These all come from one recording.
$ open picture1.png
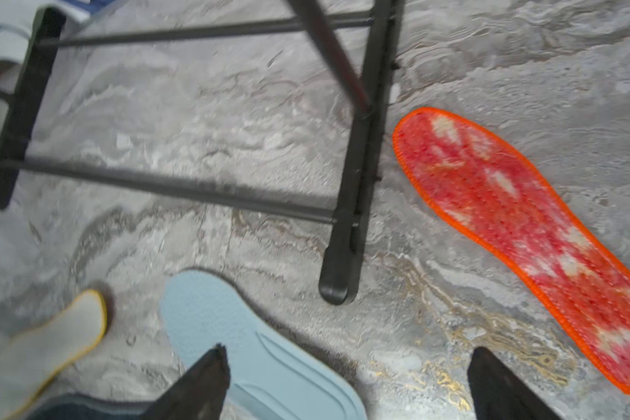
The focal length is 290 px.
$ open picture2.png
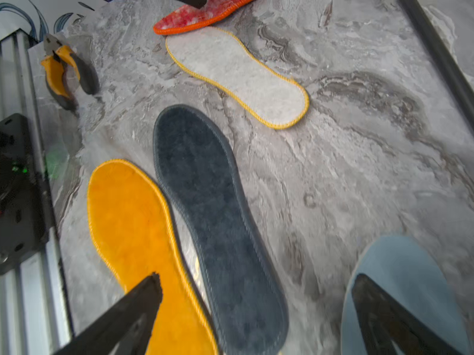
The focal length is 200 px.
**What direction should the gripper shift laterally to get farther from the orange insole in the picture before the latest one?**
left

